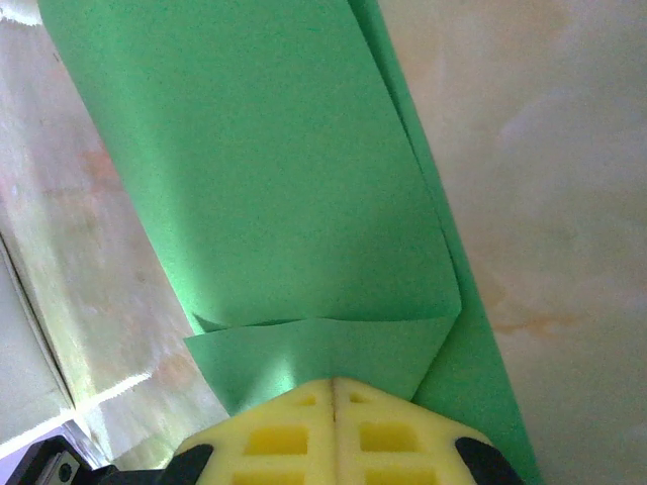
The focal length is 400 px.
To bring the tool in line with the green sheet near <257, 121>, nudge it left.
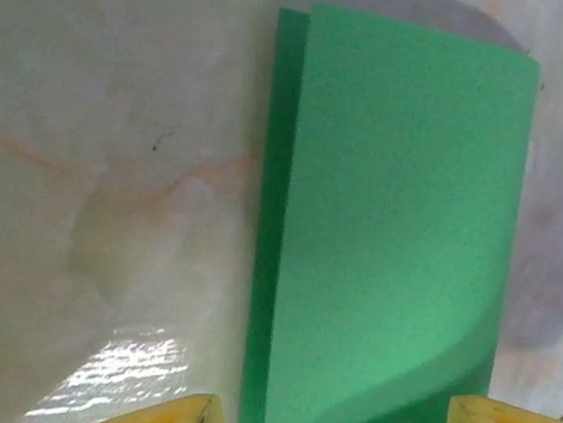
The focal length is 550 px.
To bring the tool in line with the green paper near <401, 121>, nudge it right.
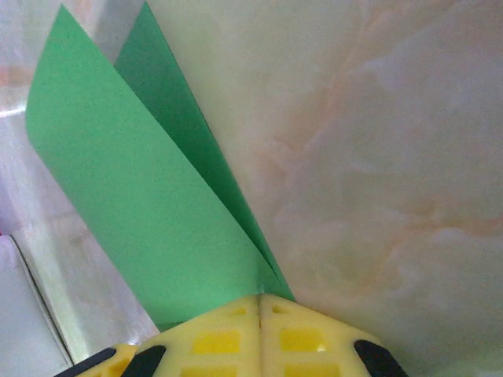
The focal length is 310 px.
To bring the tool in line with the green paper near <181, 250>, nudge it left.
